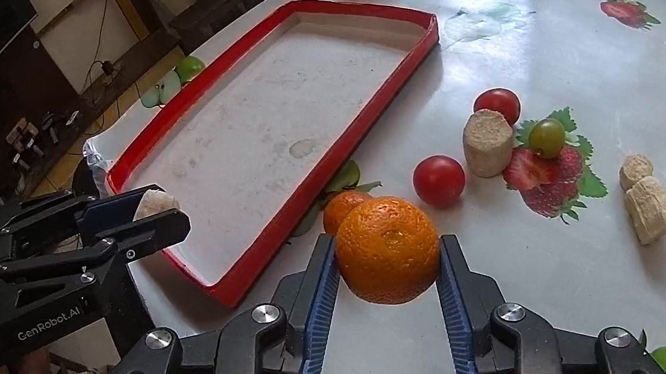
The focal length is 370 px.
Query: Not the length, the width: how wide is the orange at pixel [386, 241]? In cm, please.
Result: 3.2 cm
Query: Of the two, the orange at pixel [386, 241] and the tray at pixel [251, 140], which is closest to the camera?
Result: the orange
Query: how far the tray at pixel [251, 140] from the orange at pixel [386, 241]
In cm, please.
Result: 23.4 cm
